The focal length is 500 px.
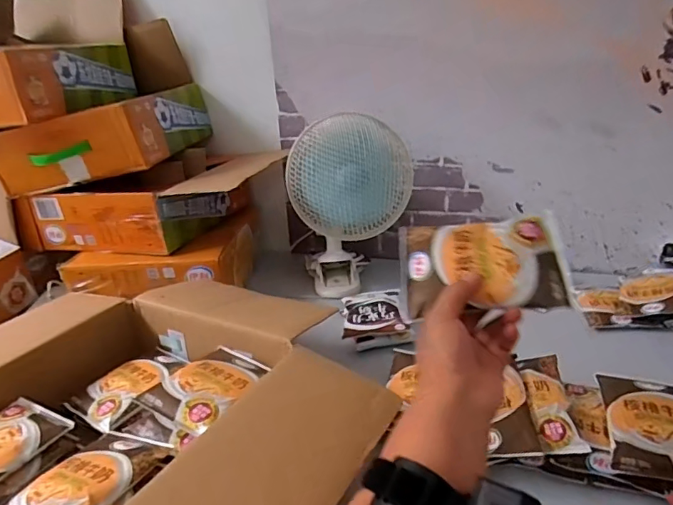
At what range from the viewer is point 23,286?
0.904 meters

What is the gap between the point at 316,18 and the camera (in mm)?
935

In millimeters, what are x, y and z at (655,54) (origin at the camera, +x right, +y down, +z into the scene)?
(514, -319, 804)

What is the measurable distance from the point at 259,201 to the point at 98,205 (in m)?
0.344

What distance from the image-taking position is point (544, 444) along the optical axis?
0.486 metres

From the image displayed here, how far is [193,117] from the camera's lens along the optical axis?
1.004 meters

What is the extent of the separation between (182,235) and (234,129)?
0.305 meters

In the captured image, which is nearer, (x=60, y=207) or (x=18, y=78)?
(x=18, y=78)

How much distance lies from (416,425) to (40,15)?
1.105 metres

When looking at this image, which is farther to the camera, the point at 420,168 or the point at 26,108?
the point at 420,168

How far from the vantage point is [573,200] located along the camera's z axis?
0.923m

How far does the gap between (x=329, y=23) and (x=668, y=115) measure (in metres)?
0.609

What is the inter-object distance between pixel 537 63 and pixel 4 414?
923 millimetres

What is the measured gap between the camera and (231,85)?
1.035m

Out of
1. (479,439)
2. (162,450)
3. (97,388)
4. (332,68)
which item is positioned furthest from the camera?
(332,68)

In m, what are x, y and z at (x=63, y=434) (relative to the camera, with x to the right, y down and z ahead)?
(-0.284, 0.189, 0.519)

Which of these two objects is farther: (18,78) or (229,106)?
(229,106)

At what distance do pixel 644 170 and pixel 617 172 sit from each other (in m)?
0.043

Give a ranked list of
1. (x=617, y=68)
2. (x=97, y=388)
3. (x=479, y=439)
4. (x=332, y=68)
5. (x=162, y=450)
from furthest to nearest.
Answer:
(x=332, y=68), (x=617, y=68), (x=97, y=388), (x=162, y=450), (x=479, y=439)

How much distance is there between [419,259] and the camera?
17.57 inches

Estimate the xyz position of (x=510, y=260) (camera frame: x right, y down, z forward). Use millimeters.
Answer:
(143, 7, 411)

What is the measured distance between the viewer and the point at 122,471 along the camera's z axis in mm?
424

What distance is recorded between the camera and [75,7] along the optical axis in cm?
100.4
